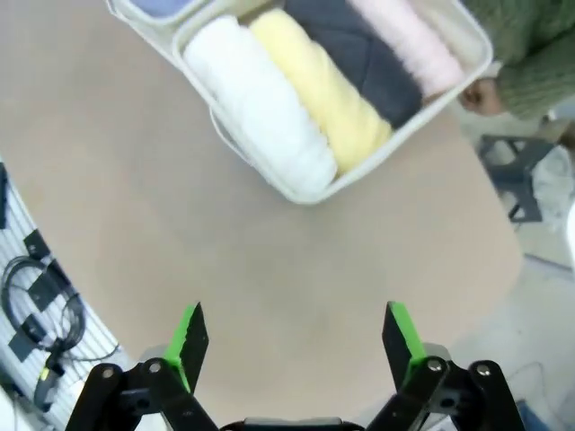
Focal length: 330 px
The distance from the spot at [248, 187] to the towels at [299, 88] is one hundred forty-six millimetres.
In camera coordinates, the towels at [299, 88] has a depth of three hundred twenty-seven millimetres.
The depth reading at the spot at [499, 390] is seventy-four millimetres.
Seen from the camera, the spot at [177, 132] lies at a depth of four hundred one millimetres.
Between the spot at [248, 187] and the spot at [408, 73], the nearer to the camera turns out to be the spot at [408, 73].
